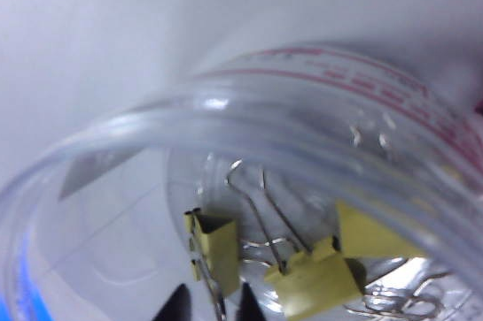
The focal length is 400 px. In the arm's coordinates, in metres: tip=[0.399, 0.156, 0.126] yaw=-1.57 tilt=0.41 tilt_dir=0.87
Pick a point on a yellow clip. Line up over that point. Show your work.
Yellow clip: at (317, 283)
Going straight down, the gripper lands at: (261, 221)
Gap right in the image ~ 0.019 m
Gap up in the image ~ -0.012 m
Image right, in the arm's axes = (cos(yaw), sin(yaw)) = (cos(-1.57), sin(-1.57)) = (0.001, -1.000)
Image up, in the arm's axes = (-sin(yaw), cos(yaw)) = (1.000, 0.001)
Move = gap right * image right + gap up * image up = 0.019 * (0.001, -1.000) + (-0.012) * (1.000, 0.001) = (-0.012, -0.019) m
Goal = tip + move = (0.399, 0.156) + (-0.012, -0.019) = (0.387, 0.137) m
Length of the move = sqrt((-0.012)**2 + (-0.019)**2) = 0.022 m
Lined up already (within 0.02 m)? 0.022 >= 0.02, so no
